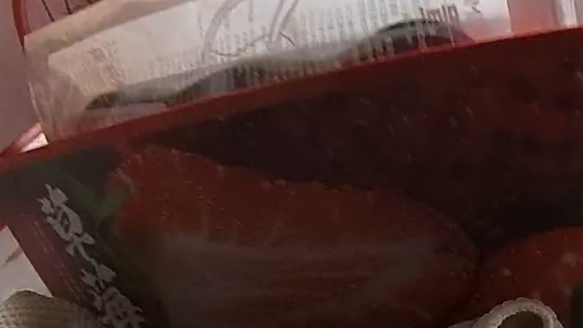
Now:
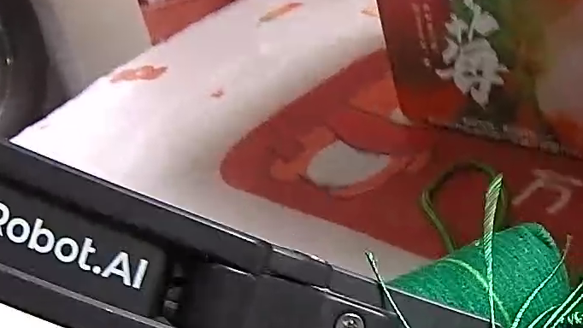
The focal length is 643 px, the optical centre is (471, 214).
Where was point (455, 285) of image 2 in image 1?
out of view
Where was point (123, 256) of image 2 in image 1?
moved
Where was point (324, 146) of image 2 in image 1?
out of view
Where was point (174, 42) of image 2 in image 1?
out of view
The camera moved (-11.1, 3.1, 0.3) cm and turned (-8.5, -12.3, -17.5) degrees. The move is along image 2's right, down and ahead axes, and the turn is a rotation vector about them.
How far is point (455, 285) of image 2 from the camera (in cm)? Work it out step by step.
Same point in image 1: out of view, so can't triangulate
Estimated depth ≈ 13.4 cm
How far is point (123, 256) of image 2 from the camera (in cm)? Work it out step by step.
Same point in image 1: it moved, so can't triangulate
Estimated depth ≈ 7.3 cm
